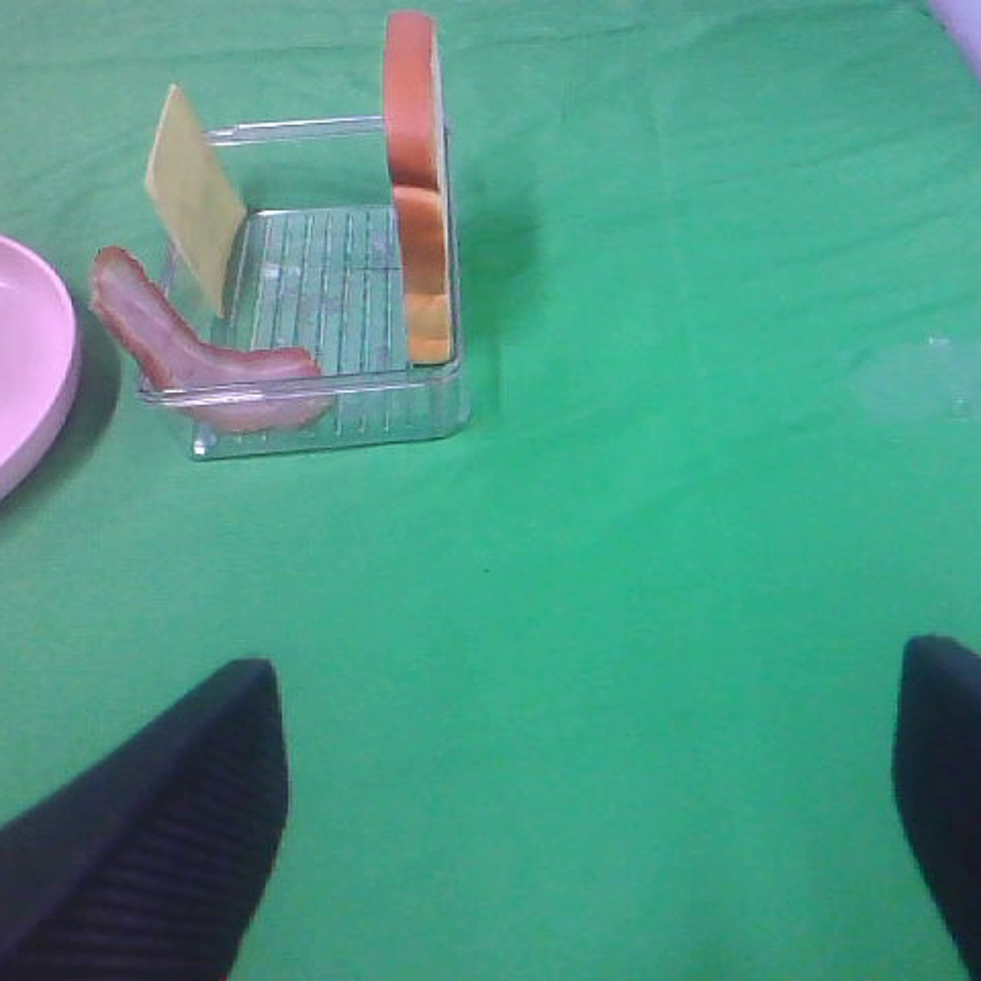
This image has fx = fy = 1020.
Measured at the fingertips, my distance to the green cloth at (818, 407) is 36.9 cm.
